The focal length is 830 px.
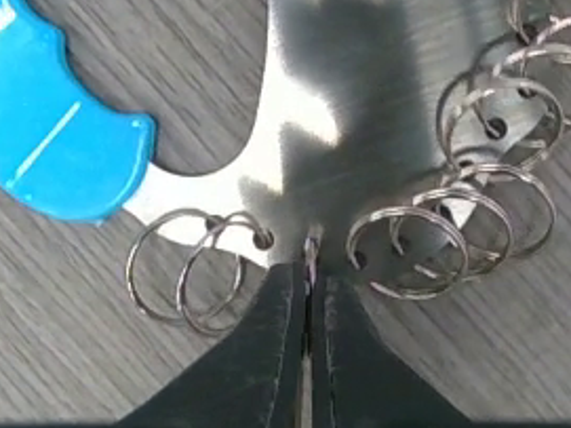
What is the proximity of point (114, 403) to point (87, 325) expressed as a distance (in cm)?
1.7

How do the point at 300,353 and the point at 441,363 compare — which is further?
the point at 441,363

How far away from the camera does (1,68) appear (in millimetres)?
159

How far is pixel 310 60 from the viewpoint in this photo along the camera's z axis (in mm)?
156

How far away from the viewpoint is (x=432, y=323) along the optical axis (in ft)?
0.53

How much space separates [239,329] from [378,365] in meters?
0.02

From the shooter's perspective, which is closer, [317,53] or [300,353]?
[300,353]

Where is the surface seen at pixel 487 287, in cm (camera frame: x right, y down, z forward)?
(3.9, 1.4, 15.9)

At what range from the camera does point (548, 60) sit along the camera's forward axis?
0.495 feet

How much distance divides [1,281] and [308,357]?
85mm

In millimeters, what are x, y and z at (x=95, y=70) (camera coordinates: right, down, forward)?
(-37, -28, 162)

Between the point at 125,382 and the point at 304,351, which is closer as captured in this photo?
the point at 304,351

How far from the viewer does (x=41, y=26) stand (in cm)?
15.8

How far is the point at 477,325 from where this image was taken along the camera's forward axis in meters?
0.16

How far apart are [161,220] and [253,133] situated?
0.03 m

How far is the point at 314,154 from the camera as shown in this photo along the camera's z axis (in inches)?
6.22

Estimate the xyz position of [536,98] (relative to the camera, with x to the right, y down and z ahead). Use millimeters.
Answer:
(46, -21, 150)

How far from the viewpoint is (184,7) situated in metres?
0.16

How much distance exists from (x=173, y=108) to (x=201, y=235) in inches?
0.99

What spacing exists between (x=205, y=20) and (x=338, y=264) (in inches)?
2.10

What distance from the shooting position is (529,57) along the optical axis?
0.491 feet
